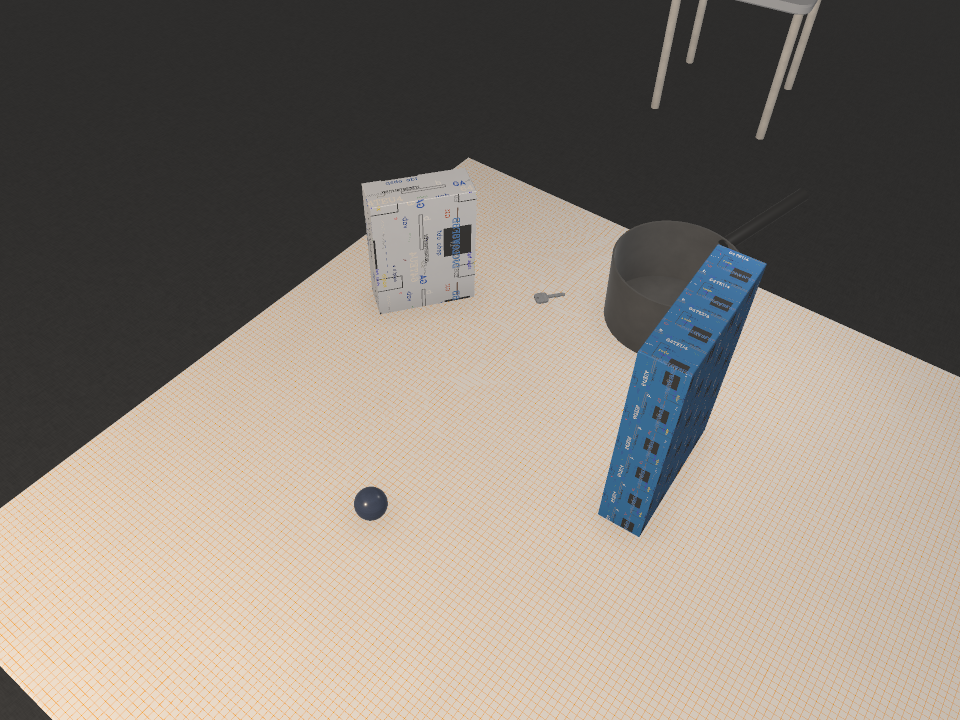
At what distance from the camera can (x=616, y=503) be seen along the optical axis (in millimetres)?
1017

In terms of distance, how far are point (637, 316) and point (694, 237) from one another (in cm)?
19.4

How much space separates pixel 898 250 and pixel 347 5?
2.335 meters

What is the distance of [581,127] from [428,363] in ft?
5.978

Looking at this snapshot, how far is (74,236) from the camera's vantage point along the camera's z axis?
235.5 cm

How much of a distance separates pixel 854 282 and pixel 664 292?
1228 millimetres

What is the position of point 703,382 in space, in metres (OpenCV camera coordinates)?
(0.247, 0.025, 0.903)

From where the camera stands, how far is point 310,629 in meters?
0.945

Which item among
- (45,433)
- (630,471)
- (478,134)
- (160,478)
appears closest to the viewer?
(630,471)

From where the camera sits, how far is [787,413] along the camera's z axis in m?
1.178

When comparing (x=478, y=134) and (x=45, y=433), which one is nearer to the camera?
(x=45, y=433)

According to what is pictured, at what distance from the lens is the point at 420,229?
1.193 meters

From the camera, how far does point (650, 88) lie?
2.992 meters

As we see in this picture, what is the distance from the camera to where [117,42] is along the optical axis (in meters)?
3.128

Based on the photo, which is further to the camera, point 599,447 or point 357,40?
point 357,40

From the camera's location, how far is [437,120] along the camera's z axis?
281.3cm

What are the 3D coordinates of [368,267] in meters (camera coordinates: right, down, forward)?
(-0.187, -0.155, 1.368)
